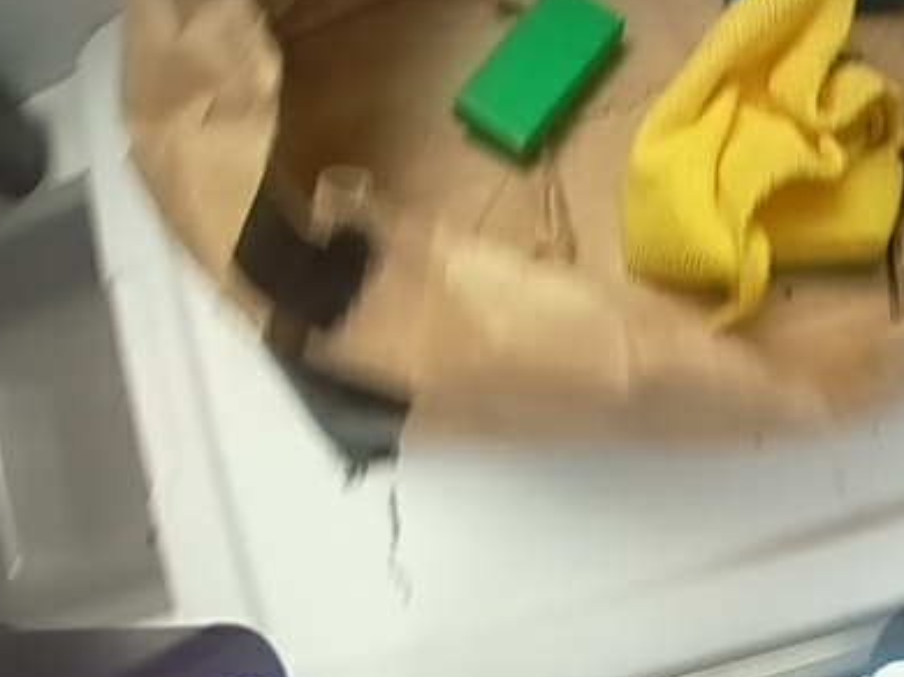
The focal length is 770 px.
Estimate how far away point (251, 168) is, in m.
0.160
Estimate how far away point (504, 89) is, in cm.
25.4
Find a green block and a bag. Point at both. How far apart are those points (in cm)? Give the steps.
Green block: pixel (541, 63), depth ≈ 25.5 cm
Bag: pixel (316, 1), depth ≈ 27.8 cm
Difference across the image ≈ 9.1 cm
Depth difference = 27.8 - 25.5 = 2.3 cm
Distance = √(difference across the image² + depth difference²) = √(9.1² + 2.3²) = 9.4 cm
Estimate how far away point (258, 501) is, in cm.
27.3
